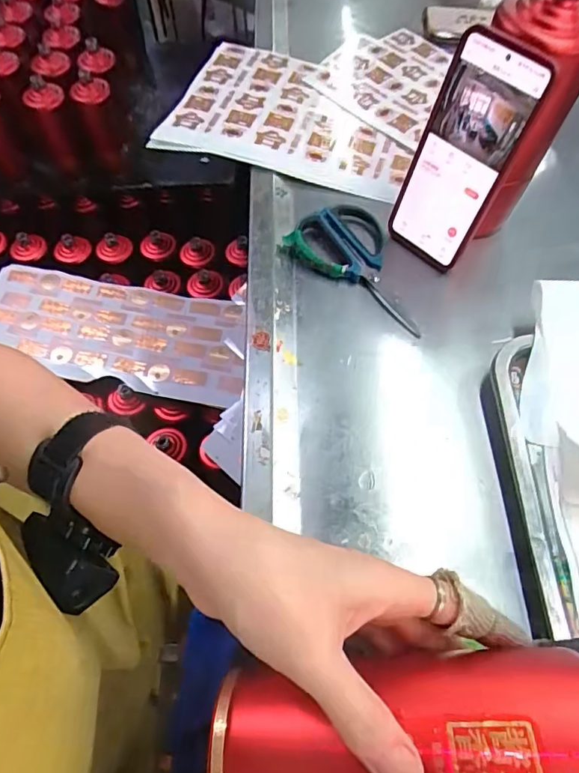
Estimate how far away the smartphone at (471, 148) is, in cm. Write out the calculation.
Edges: (516, 43), (412, 251)
True size across the view ≈ 19.8 cm
Apparent size = √((516 - 412)² + (251 - 43)²) = 233 px
Focal length ≈ 490 px
Depth = focal length × true size / apparent size = 490 × 19.8 / 233 = 41.6 cm
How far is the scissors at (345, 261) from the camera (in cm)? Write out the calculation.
Edges: (280, 244), (420, 334)
True size across the view ≈ 15.9 cm
Apparent size = √((420 - 280)² + (334 - 244)²) = 166 px
Depth = focal length × true size / apparent size = 490 × 15.9 / 166 = 46.9 cm
